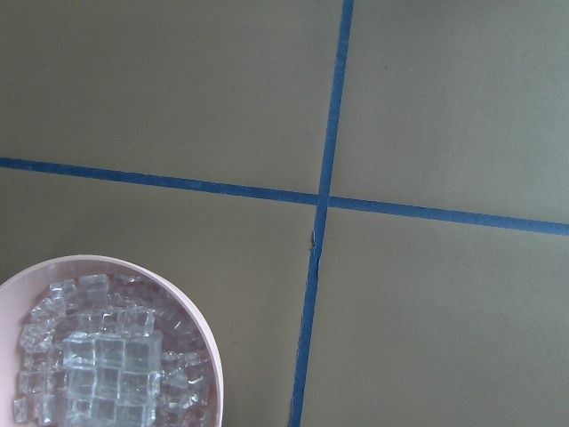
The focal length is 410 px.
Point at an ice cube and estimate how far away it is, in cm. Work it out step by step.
Pixel: (77, 344)
Edge pixels: (78, 332), (78, 365)
Span in pixels = 365 - 332 = 33 px
Real span ≈ 2.6 cm
Distance = focal length · real span / span in pixels = 410 · 2.6 / 33 = 32.3 cm
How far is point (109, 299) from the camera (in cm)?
33.9
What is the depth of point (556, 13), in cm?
38.2
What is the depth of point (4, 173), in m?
0.409
